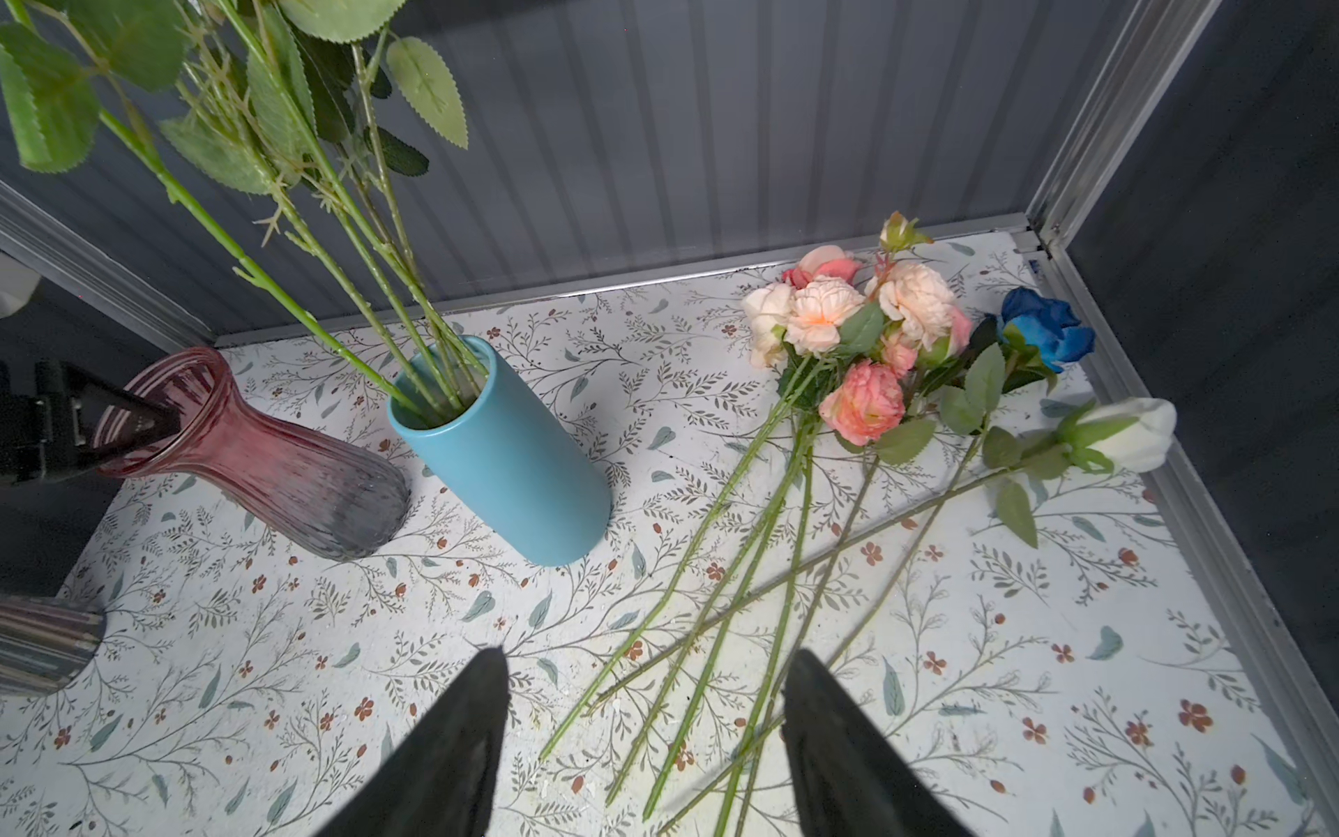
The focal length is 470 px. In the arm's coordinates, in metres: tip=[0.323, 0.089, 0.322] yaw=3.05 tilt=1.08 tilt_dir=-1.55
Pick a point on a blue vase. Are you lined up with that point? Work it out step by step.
Blue vase: at (508, 457)
Spot straight below the gripper: (737, 737)
Gap right in the picture ≈ -0.120 m
Gap up in the picture ≈ 0.132 m
Picture right, in the arm's axes = (cos(yaw), sin(yaw)) = (cos(3.05), sin(3.05)) = (-0.996, 0.091)
Picture up, in the arm's axes = (-sin(yaw), cos(yaw)) = (-0.091, -0.996)
Move = gap right * picture right + gap up * picture up = -0.120 * (-0.996, 0.091) + 0.132 * (-0.091, -0.996) = (0.108, -0.142) m
Target = tip + move = (0.323, 0.089) + (0.108, -0.142) = (0.431, -0.053) m
Distance to move = sqrt(0.108^2 + (-0.142)^2) = 0.178 m
Lined up (within 0.02 m)? 0.178 >= 0.02, so no
